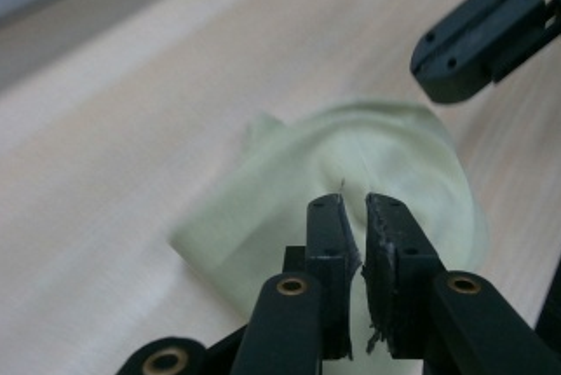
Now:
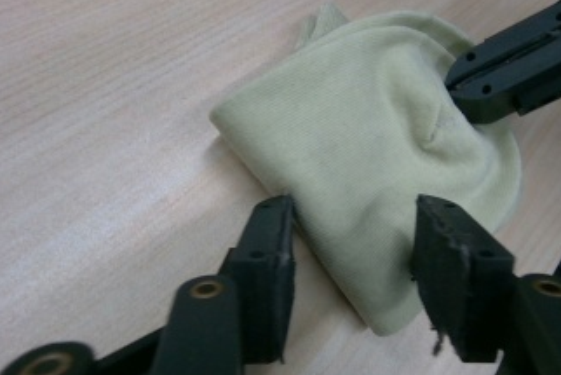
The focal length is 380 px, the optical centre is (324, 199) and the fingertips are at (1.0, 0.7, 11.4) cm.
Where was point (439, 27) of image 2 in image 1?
[367, 102]
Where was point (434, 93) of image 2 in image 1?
[363, 175]
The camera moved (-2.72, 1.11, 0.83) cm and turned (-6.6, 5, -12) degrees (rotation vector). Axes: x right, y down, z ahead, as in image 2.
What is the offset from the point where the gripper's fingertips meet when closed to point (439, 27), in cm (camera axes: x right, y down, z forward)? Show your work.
In image 1: (367, 102)
Lens distortion: small
Corrected for the turn = (367, 102) rotated by (6.6, -5, 12) degrees = (359, 63)
Parallax in x = 359 - 439 = -80 px
Pixels from centre = 359 - 324 = 35 px
Depth = (focal length · move right - pixels from centre · move ahead) / parallax = (380 · (-2.72) - 35 · 0.83) / (-80) = (-1033.6 - 29.05) / (-80) = -1062.65 / (-80) = 13.3 cm
Right of the camera = (x - centre x) · depth / focal length = (439 - 324) · 13.3 / 380 = 4.0 cm
Down from the camera = (y - centre y) · depth / focal length = (27 - 199) · 13.3 / 380 = -6.0 cm
Offset = (right, down, depth) - fingertips = (4.0, -6.0, 13.3) - (1.0, 0.7, 11.4) = (3.0, -6.7, 1.9) cm
Would closing now pinch that exact spot? no
